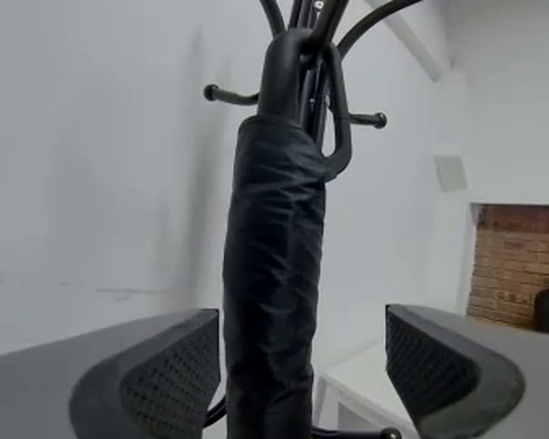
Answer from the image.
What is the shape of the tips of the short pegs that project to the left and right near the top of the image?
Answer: Rounded, like small balls.
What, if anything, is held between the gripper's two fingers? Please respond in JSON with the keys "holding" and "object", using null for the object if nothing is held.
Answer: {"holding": false, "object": null}
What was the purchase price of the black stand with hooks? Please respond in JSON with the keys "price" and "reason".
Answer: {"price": null, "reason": "The price cannot be determined from the photo."}
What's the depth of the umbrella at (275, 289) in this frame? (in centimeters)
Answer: 13.4 cm.
